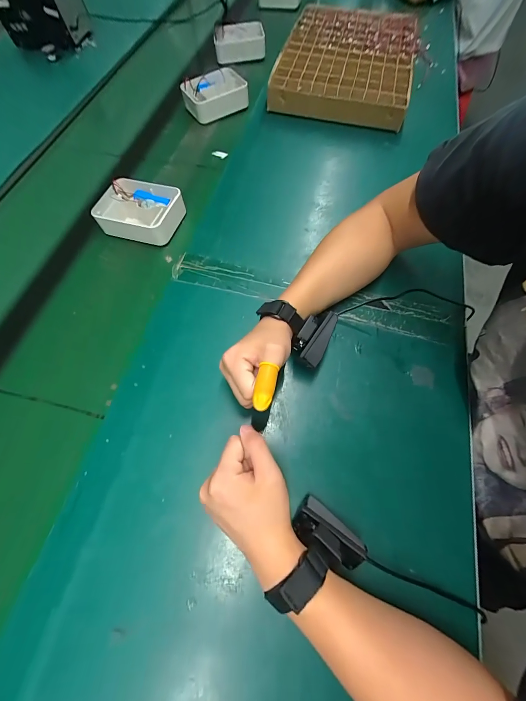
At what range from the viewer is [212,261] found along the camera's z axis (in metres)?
0.45

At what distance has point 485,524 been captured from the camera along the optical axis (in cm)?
31.1

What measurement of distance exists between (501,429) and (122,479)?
1.410 ft

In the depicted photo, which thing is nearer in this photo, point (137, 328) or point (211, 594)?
point (211, 594)

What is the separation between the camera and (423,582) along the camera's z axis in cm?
29.0

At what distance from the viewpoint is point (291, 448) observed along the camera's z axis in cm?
34.3

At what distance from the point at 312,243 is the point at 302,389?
0.25 meters

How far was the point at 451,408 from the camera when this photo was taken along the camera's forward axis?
35.8 centimetres

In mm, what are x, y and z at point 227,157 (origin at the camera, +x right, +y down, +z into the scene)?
(-73, -390, 570)

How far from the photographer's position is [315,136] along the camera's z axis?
57.7 centimetres

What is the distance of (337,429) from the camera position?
1.147 feet

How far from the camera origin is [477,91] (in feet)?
3.51

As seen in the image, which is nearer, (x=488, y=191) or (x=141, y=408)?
(x=488, y=191)

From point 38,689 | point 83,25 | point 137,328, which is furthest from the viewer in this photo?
point 83,25

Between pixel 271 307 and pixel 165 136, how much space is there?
1.697ft

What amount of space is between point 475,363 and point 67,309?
0.57 meters

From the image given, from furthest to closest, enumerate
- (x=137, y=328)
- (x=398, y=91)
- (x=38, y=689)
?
1. (x=398, y=91)
2. (x=137, y=328)
3. (x=38, y=689)

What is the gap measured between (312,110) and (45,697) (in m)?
0.91

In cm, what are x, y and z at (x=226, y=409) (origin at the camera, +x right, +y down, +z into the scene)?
(-4.8, 7.6, 36.3)

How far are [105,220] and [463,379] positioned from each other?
0.58m

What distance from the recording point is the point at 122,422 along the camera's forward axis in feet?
1.14

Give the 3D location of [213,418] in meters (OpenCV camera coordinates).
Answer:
(-0.062, 0.086, 0.357)

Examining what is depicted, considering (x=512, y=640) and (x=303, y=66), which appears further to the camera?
(x=303, y=66)
